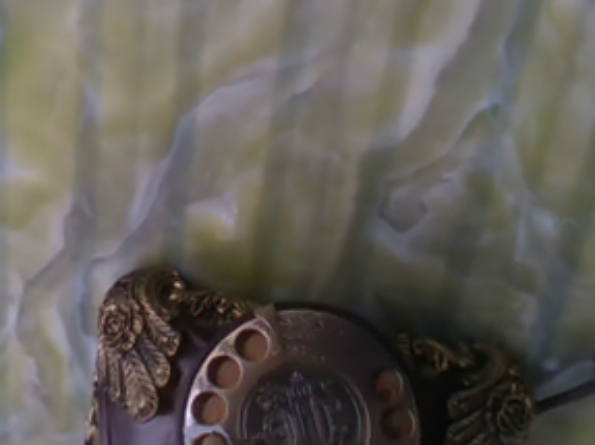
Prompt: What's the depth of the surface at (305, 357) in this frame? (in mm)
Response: 337 mm

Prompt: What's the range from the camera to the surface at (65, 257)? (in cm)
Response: 41 cm

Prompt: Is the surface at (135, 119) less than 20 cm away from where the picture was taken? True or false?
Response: false

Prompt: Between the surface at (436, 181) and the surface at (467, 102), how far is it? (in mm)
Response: 35 mm

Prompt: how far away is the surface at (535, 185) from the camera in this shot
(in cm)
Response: 37 cm

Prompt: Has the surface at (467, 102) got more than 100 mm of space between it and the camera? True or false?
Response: true

